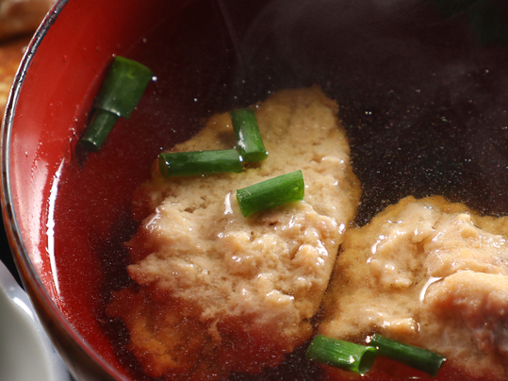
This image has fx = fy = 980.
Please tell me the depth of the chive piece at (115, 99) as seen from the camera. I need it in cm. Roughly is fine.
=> 16 centimetres
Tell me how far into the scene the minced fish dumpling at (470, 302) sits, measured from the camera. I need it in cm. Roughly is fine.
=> 13 centimetres
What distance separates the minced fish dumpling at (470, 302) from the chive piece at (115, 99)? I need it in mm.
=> 66 millimetres
